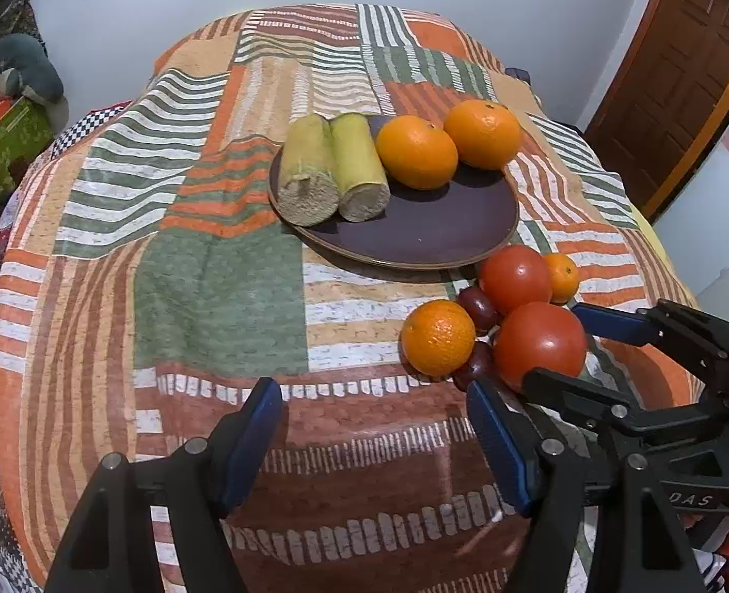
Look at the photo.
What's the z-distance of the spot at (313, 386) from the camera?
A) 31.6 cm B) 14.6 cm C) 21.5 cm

B) 14.6 cm

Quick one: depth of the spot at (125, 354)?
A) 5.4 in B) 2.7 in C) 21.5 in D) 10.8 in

A) 5.4 in

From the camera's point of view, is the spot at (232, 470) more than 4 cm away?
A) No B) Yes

B) Yes

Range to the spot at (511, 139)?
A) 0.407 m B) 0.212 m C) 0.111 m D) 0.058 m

B) 0.212 m

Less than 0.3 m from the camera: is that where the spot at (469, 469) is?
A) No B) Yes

B) Yes

